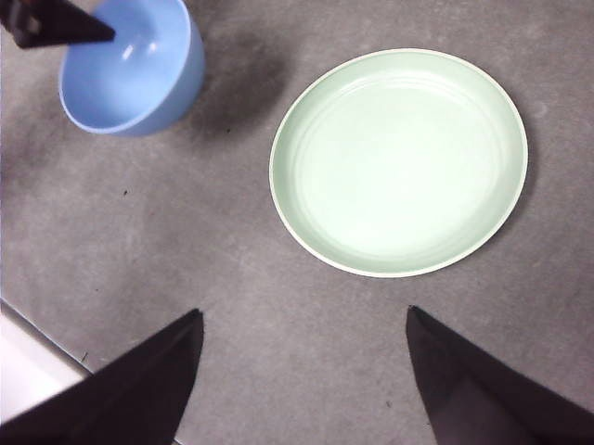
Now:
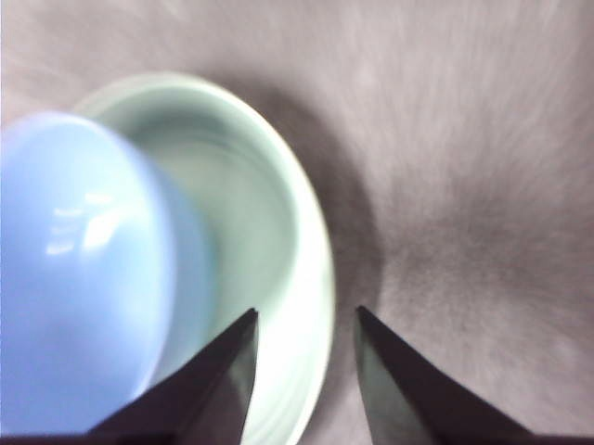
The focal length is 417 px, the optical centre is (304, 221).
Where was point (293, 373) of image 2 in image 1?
[300, 153]
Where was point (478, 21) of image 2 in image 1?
[415, 37]
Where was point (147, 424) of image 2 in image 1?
on the gripper
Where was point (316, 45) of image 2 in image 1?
[347, 28]
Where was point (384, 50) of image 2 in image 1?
[376, 38]
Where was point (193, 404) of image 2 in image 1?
on the gripper
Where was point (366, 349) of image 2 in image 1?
on the gripper
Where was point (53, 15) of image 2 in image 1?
out of view
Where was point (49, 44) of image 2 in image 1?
out of view
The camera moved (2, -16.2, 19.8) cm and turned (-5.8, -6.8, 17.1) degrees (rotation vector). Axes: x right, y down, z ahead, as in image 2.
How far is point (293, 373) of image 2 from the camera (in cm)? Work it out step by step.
Same point in image 1: (300, 153)
Lens distortion: small
Without the rotation = (300, 153) rotated by (5.8, 6.8, -17.1) degrees = (323, 106)
Disparity in y = 106 - 373 = -267 px
Pixels from centre = 106 - 221 = -115 px
Depth = (focal length * move down - pixels from centre * move ahead) / disparity = (417 * (-16.2) - (-115) * 19.8) / (-267) = (-6755.4 - (-2277)) / (-267) = -4478.4 / (-267) = 16.8 cm
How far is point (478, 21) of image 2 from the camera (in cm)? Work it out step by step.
Same point in image 1: (415, 37)
Lens distortion: small
Without the rotation = (415, 37) rotated by (5.8, 6.8, -17.1) degrees = (405, -58)
Disparity in y = -58 - 21 = -79 px
Pixels from centre = -58 - 221 = -279 px
Depth = (focal length * move down - pixels from centre * move ahead) / disparity = (417 * (-16.2) - (-279) * 19.8) / (-79) = (-6755.4 - (-5524.2)) / (-79) = -1231.2 / (-79) = 15.6 cm
